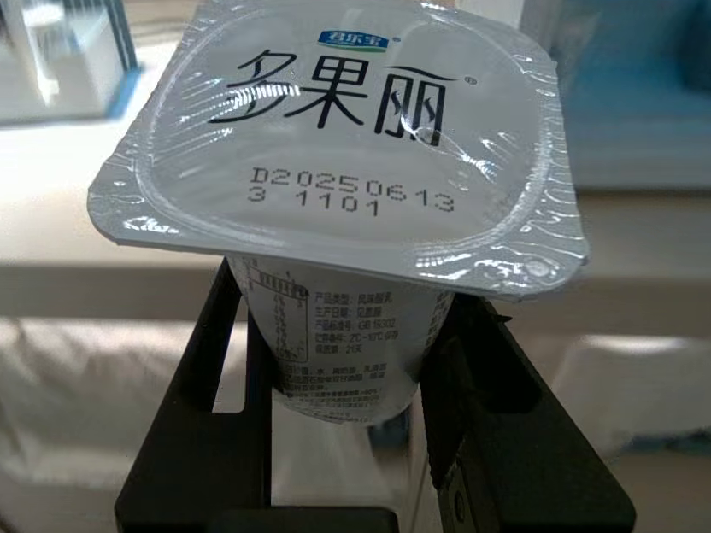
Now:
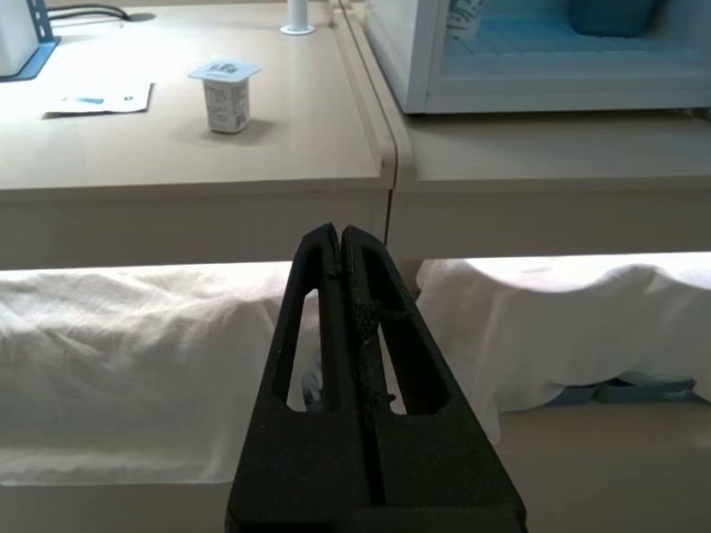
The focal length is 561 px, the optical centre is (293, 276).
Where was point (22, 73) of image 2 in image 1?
[111, 111]
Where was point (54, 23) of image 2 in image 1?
[137, 45]
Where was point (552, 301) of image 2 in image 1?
[628, 360]
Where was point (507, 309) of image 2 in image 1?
[579, 364]
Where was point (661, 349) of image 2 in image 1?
out of view
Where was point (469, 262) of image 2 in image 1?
hidden
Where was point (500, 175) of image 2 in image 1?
[581, 270]
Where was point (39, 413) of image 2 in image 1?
[122, 422]
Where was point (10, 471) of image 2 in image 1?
[96, 472]
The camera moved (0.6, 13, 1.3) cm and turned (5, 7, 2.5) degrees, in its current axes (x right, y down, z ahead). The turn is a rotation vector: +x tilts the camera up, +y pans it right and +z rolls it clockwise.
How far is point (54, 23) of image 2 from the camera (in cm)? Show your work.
Match in image 1: (137, 45)
Lens distortion: small
With the camera's turn undone = (137, 45) rotated by (-5, -7, -2.5) degrees = (57, 100)
Disparity in y = 100 - 23 = 77 px
Pixels from centre = 100 - 276 = -176 px
Depth = (focal length * move down - pixels from centre * move ahead) / disparity = (561 * 13 - (-176) * 1.3) / 77 = (7293 - (-228.8)) / 77 = 7521.8 / 77 = 97.7 cm
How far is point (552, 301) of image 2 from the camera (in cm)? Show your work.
Match in image 1: (628, 360)
Lens distortion: small
With the camera's turn undone = (628, 360) rotated by (-5, -7, -2.5) degrees = (549, 391)
Disparity in y = 391 - 301 = 90 px
Pixels from centre = 391 - 276 = 115 px
Depth = (focal length * move down - pixels from centre * move ahead) / disparity = (561 * 13 - 115 * 1.3) / 90 = (7293 - 149.5) / 90 = 7143.5 / 90 = 79.4 cm
